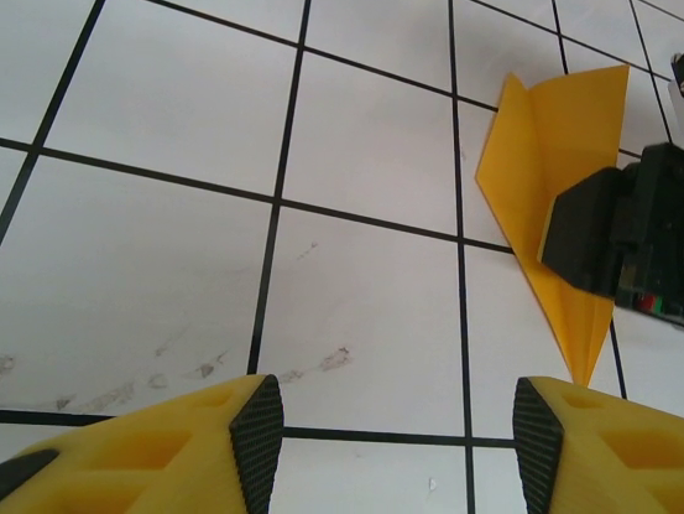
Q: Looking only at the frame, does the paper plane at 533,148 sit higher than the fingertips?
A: Yes.
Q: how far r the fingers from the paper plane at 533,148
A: It's 25.6 cm.
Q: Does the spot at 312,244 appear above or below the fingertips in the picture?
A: In the picture, the spot at 312,244 is above the fingertips.
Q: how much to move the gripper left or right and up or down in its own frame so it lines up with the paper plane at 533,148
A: Go 9.0 cm right and 2.8 cm down.
